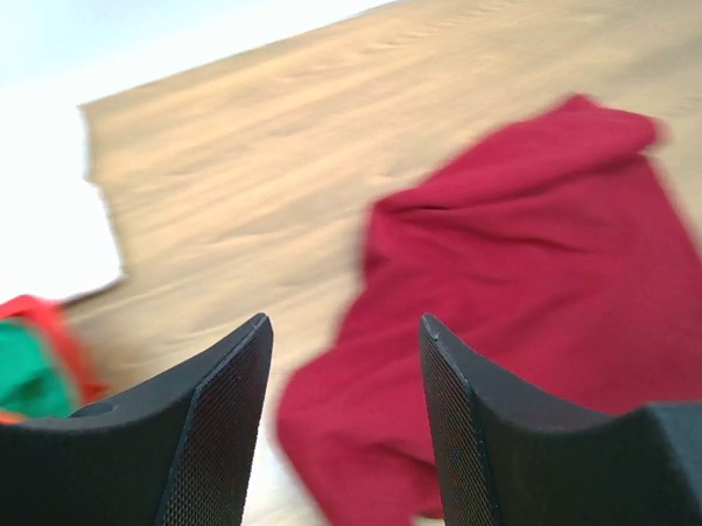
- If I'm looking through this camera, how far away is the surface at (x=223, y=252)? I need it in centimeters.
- 44.4 centimeters
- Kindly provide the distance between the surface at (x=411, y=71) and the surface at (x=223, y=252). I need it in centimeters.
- 30.7 centimeters
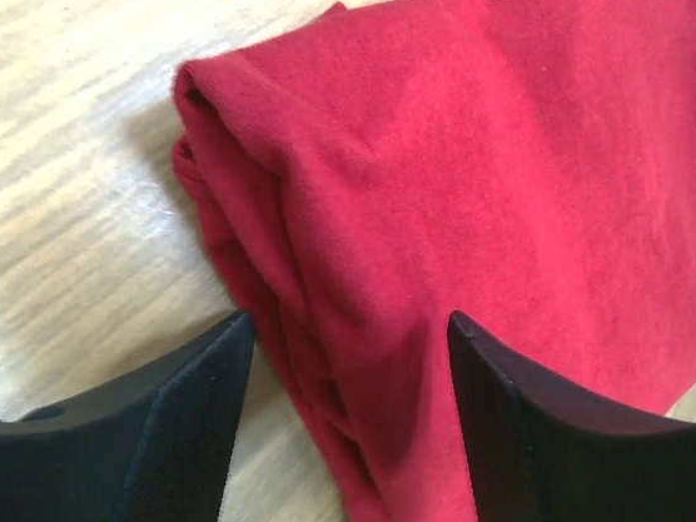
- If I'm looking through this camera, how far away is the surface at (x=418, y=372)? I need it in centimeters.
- 15.0 centimeters
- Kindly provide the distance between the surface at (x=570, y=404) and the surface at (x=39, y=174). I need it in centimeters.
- 12.9 centimeters
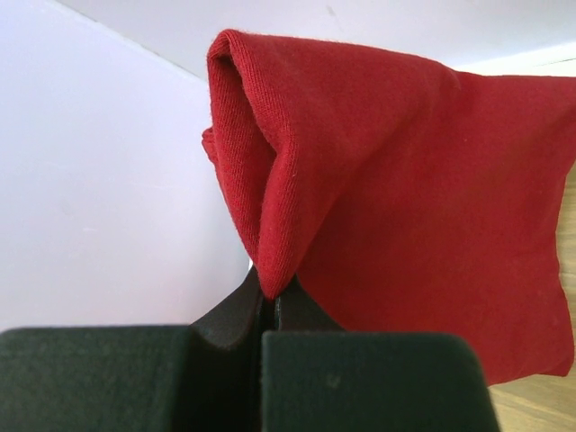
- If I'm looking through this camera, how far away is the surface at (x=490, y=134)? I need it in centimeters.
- 19.9 centimeters
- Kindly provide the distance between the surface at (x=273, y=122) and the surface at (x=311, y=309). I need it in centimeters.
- 5.1 centimeters
